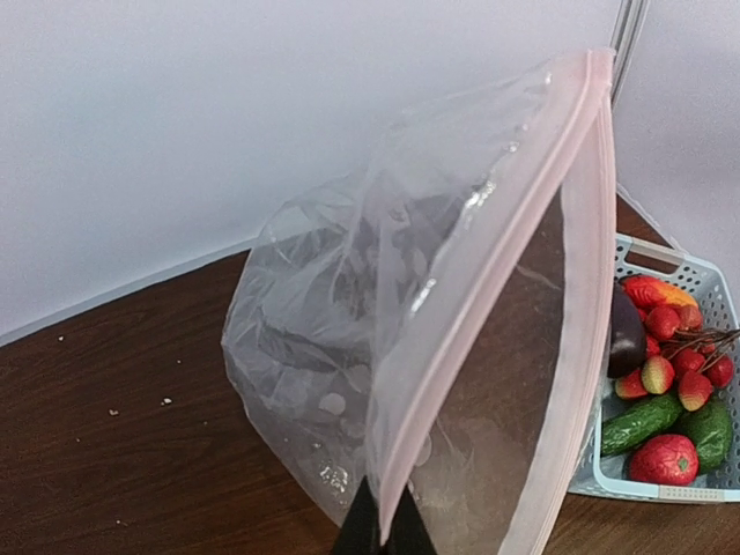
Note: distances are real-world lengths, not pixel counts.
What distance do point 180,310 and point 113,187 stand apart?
171mm

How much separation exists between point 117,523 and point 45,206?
1.188 feet

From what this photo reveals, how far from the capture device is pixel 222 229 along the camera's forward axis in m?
0.486

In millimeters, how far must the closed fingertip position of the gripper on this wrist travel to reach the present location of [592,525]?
319

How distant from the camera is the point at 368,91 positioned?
43.2cm

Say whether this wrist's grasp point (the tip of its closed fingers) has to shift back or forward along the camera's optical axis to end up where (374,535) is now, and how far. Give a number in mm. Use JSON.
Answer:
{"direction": "back", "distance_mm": 26}

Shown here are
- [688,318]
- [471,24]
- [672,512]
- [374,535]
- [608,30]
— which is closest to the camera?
[374,535]

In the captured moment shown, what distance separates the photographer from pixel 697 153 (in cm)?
44.8

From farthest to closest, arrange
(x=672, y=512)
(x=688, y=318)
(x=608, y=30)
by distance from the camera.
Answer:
(x=608, y=30), (x=688, y=318), (x=672, y=512)

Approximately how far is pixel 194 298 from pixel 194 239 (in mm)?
86

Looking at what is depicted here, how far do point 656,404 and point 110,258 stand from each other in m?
0.660

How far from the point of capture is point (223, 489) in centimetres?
30.8

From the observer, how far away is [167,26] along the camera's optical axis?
0.924ft

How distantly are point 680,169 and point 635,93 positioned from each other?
6.12 inches

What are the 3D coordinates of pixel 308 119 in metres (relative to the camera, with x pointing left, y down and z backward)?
(0.085, -0.202, -0.429)

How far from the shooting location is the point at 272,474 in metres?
0.320

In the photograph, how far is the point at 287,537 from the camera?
0.284 m

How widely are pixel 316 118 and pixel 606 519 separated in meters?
0.534

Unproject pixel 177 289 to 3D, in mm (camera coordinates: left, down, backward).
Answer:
(259, 1, -454)

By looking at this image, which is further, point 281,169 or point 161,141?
point 281,169

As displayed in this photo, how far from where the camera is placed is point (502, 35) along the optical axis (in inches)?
17.03

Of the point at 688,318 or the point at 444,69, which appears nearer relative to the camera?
the point at 688,318

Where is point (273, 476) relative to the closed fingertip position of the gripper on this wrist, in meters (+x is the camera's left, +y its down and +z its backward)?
(0.098, 0.118, -0.225)

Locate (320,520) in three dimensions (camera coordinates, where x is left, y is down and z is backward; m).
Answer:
(0.051, 0.201, -0.295)

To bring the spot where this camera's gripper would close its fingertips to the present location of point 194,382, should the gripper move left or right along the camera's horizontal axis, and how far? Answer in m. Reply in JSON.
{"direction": "left", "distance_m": 0.199}

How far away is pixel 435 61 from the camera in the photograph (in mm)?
433

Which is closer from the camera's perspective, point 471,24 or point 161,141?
point 161,141
